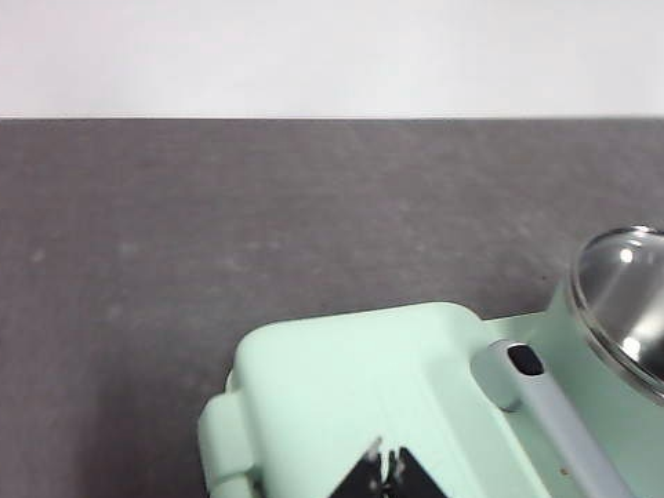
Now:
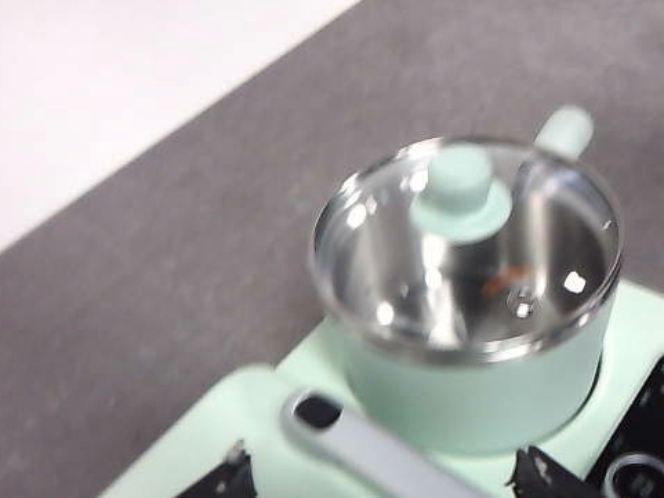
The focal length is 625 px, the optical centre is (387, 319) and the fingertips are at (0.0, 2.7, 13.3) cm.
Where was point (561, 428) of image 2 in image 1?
out of view
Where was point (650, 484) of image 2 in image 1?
out of view
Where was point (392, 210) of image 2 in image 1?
[648, 269]
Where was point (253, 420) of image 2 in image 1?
[448, 340]
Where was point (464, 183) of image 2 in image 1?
out of view
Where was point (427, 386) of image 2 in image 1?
[614, 393]
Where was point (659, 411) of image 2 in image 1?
out of view
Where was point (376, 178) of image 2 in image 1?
[656, 241]
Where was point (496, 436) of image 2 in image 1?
[631, 474]
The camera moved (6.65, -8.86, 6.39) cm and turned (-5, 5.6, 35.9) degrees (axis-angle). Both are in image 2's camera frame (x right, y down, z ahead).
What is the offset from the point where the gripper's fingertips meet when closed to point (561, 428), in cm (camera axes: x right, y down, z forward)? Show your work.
Match in image 1: out of view, so can't triangulate
Depth by eye: about 34.4 cm
Right of the camera = (x - centre x) * depth / focal length = (561 - 387) * 34.4 / 625 = 9.6 cm
Down from the camera = (y - centre y) * depth / focal length = (428 - 319) * 34.4 / 625 = 6.0 cm
From the fingertips = (right, down, depth) - fingertips = (9.6, 6.0, 34.4) - (0.0, 2.7, 13.3) = (9.6, 3.3, 21.1) cm
Between the fingers? no
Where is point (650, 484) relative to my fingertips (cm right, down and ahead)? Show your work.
Match in image 1: out of view, so can't triangulate
Depth by eye: about 29.6 cm
Right of the camera = (x - centre x) * depth / focal length = (650 - 387) * 29.6 / 625 = 12.5 cm
Down from the camera = (y - centre y) * depth / focal length = (484 - 319) * 29.6 / 625 = 7.8 cm
From the fingertips = (right, down, depth) - fingertips = (12.5, 7.8, 29.6) - (0.0, 2.7, 13.3) = (12.5, 5.1, 16.3) cm
Between the fingers? no
